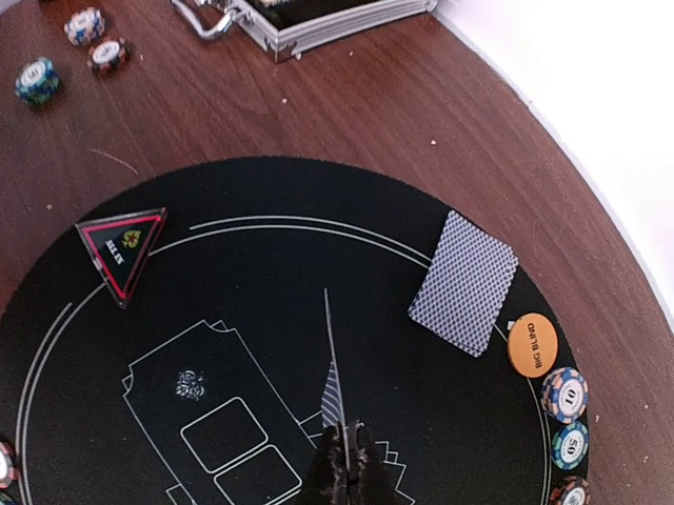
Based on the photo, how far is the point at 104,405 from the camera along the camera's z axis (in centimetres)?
17.5

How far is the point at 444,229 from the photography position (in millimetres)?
244

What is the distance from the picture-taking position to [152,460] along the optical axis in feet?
0.564

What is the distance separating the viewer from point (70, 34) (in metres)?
0.230

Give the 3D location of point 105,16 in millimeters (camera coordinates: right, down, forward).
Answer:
(-246, -243, 260)

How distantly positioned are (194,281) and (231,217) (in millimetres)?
48

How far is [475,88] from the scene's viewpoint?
305 mm

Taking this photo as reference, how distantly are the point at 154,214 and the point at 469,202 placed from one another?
228 mm

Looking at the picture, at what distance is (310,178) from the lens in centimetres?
24.3

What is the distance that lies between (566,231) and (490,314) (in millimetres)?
121

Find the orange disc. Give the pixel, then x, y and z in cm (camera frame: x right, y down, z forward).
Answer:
[532,345], at (14.1, 7.1, 23.4)

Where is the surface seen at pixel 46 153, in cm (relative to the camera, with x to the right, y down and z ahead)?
(-23.9, -7.8, 21.3)

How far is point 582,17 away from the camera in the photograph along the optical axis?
0.728ft

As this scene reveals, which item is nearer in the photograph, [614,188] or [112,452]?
[112,452]

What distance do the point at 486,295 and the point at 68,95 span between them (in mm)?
382

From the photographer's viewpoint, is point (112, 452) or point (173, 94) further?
point (173, 94)

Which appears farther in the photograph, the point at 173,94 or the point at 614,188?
the point at 614,188

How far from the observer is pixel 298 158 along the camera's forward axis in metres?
0.245
